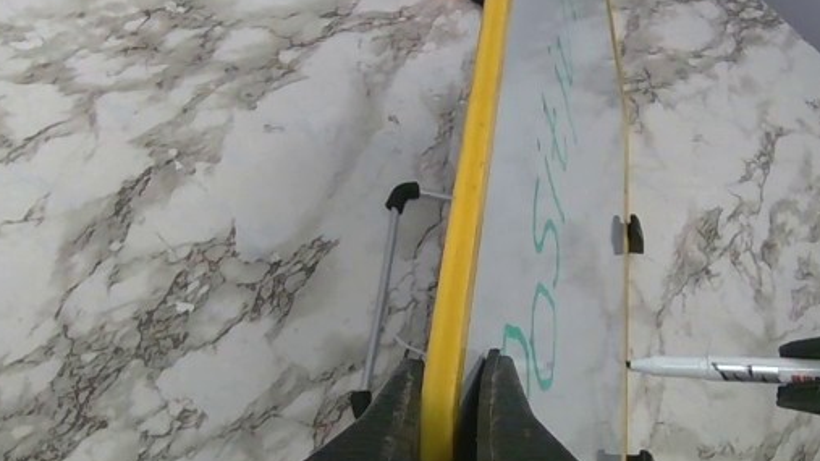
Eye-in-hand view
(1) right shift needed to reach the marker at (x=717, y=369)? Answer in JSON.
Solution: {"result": true}
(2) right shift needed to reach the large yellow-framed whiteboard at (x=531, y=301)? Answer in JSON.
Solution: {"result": true}
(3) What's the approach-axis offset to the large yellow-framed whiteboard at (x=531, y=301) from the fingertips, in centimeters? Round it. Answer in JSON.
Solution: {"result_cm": 4}
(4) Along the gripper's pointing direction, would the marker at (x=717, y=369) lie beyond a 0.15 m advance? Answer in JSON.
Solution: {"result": false}
